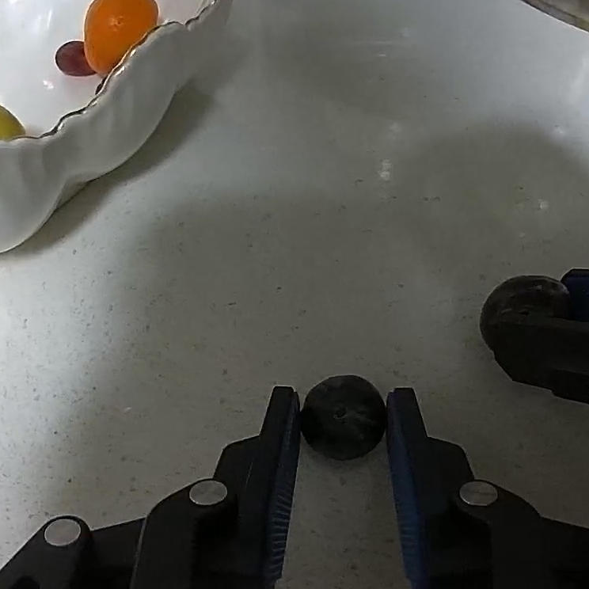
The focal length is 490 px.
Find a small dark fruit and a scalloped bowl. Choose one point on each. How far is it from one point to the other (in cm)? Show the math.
Small dark fruit: at (343, 427), depth ≈ 11.8 cm
Scalloped bowl: at (31, 208), depth ≈ 12.7 cm
Offset in the image plane ≈ 11.2 cm
Depth offset = 12.7 − 11.8 = 0.9 cm
Total distance = √(offset in the image plane² + depth offset²) = √(11.2² + 0.9²) = 11.2 cm
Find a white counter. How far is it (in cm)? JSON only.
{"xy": [426, 153], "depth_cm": 20.1}
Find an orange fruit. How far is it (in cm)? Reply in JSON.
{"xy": [119, 28], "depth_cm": 18.8}
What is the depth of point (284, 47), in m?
0.25
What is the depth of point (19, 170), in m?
0.11
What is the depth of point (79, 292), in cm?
15.2
